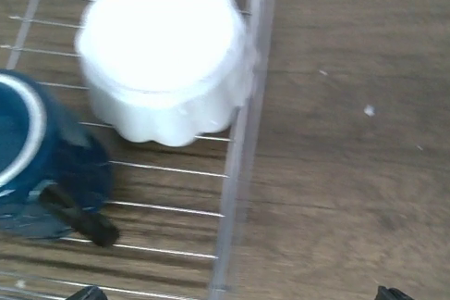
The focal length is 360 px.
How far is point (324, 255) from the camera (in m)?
0.28
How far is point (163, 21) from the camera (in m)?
0.26
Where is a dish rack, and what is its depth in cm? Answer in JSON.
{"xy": [176, 207], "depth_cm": 28.8}
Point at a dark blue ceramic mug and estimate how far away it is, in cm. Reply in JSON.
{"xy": [27, 172], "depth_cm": 18.0}
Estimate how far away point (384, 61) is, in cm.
32.5
